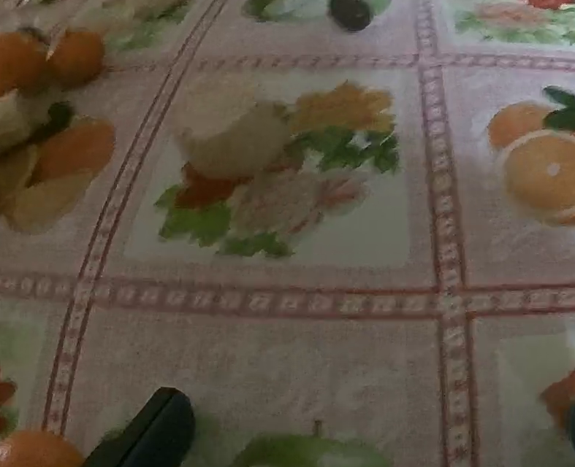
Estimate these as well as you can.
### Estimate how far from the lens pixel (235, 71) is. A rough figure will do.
204 mm.

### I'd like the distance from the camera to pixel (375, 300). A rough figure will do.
129 mm.

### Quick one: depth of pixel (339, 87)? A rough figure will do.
188 mm.

